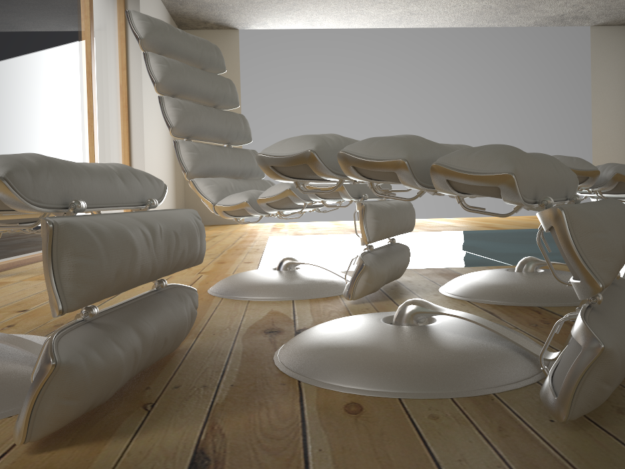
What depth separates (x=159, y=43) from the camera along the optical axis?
2039 mm

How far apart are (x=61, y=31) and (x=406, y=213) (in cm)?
288

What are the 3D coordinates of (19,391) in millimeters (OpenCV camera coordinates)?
(-464, 248, 955)

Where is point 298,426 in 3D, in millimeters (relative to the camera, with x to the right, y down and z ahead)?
(-19, 268, 840)

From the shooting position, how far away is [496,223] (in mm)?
6116

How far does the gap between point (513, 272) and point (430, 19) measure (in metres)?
5.97

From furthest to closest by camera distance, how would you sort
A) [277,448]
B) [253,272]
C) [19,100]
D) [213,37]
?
[213,37]
[19,100]
[253,272]
[277,448]

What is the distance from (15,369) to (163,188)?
458mm

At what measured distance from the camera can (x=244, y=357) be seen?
1206 mm

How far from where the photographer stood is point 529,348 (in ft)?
3.49

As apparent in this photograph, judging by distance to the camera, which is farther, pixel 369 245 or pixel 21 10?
pixel 21 10

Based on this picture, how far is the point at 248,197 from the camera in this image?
1.87 metres

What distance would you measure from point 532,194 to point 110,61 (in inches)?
182

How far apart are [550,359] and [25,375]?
89 centimetres

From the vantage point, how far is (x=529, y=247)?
3345 millimetres

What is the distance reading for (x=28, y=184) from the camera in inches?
31.3

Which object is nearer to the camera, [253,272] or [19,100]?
[253,272]

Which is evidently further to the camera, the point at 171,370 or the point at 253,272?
the point at 253,272

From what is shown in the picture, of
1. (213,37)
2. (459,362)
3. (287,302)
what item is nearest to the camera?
(459,362)

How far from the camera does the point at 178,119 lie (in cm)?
195

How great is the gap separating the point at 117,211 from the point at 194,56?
303cm

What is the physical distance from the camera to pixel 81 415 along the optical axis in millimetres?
841

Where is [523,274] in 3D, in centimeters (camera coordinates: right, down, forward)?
(65, 12, 183)
